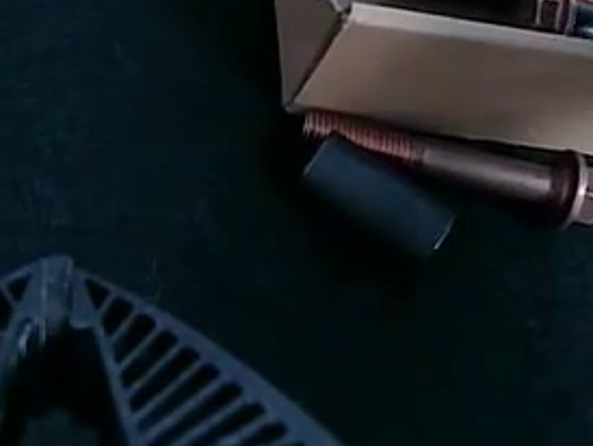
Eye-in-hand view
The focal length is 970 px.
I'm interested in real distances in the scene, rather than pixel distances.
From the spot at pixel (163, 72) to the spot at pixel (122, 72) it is 1 cm.
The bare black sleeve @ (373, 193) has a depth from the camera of 22 cm.
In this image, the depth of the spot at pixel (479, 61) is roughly 22 cm.
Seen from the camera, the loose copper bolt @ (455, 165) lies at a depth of 23 cm.
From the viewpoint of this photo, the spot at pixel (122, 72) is 22 cm away.
